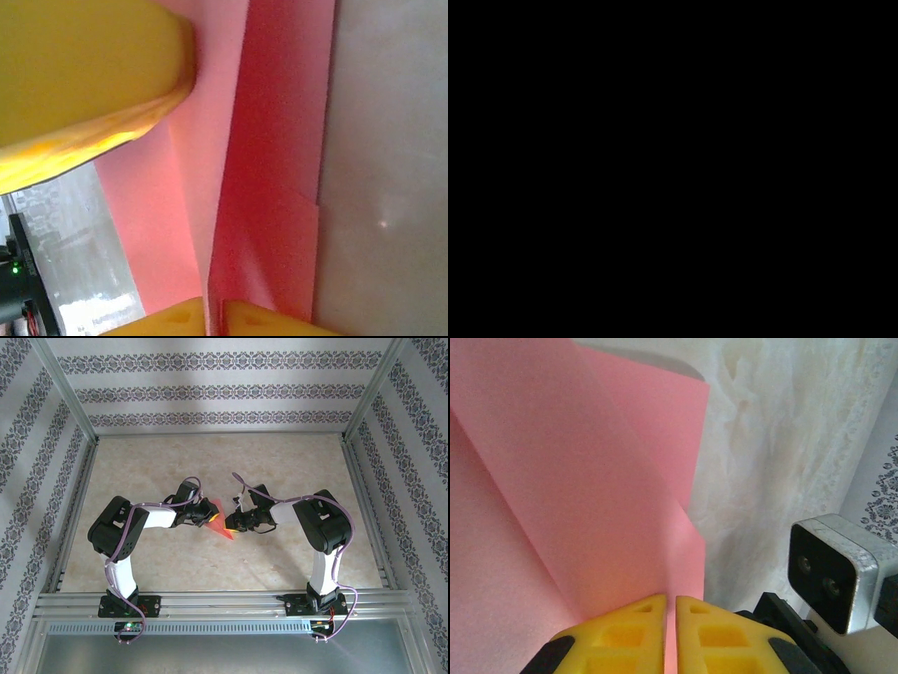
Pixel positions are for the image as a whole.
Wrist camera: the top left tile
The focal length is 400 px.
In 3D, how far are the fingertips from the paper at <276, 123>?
0.047 meters
